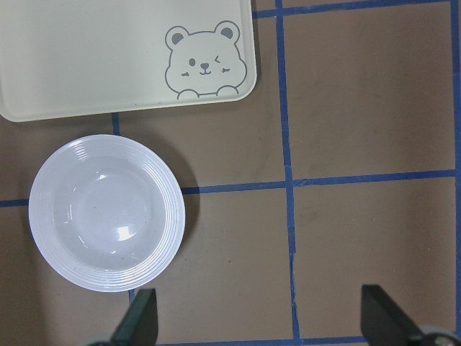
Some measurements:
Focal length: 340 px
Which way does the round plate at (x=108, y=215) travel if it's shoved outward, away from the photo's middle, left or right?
left
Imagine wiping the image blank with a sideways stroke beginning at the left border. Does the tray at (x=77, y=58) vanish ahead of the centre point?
yes
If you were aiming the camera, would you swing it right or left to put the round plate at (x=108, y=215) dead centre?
left
